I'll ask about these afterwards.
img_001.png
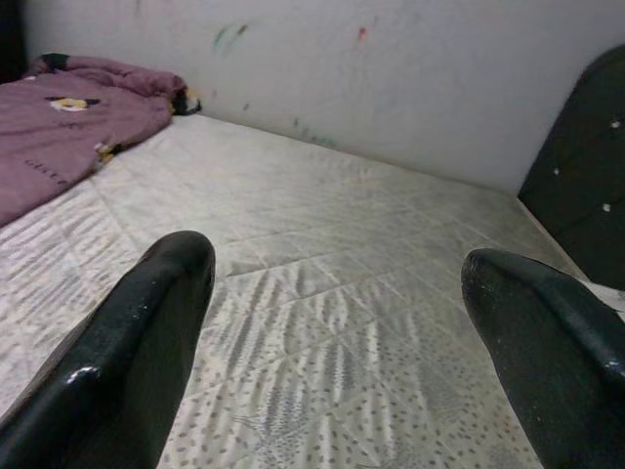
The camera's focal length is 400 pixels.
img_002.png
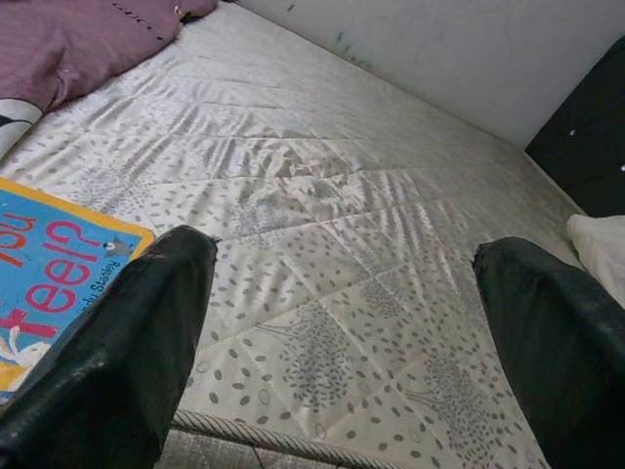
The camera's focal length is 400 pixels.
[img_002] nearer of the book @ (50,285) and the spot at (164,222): The book @ (50,285).
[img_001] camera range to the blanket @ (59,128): 966 mm.
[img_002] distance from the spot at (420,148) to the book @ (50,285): 838 mm.
